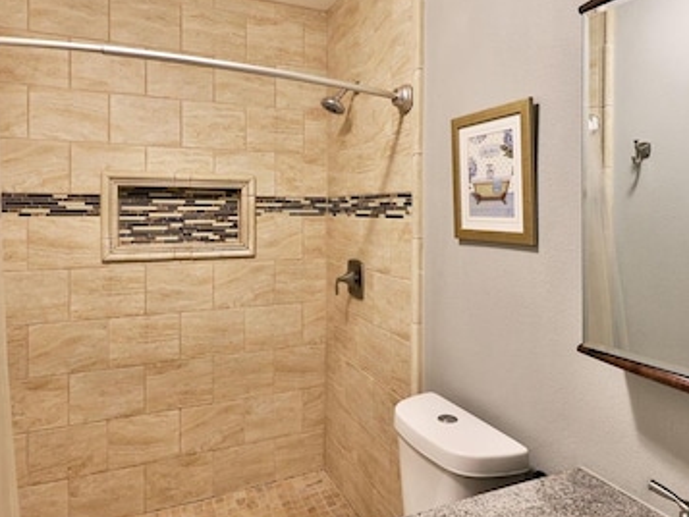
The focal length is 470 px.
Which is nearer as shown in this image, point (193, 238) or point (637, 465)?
point (637, 465)

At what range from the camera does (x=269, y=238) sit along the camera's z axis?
2313mm

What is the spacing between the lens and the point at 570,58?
103 centimetres

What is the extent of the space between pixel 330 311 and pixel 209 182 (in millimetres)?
876

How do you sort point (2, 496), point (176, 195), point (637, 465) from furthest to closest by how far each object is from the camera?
point (176, 195) > point (2, 496) > point (637, 465)

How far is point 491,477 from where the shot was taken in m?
1.17

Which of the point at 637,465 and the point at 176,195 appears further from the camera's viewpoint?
the point at 176,195

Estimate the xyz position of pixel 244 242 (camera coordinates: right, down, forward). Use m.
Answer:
(-0.49, -0.09, 2.29)

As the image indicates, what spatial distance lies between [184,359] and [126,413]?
32 centimetres

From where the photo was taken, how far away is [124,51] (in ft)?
4.51

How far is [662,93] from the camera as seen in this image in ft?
2.71

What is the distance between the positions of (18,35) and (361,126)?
147 centimetres

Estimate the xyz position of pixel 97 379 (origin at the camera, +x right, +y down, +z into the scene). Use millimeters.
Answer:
(-1062, 504, 2092)

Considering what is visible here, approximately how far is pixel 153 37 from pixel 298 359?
1678 millimetres

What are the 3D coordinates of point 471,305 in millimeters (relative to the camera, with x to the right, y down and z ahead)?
(387, 134, 1429)

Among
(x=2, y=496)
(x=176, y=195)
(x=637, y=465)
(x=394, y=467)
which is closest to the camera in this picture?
(x=637, y=465)

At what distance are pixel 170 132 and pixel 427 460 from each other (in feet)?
5.57

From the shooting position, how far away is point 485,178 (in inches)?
51.2

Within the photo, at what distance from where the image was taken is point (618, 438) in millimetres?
1005

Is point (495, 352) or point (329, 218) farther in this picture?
point (329, 218)

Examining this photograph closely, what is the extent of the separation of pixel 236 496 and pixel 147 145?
5.55 ft

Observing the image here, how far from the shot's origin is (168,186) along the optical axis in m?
2.14

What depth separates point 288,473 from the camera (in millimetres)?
2481
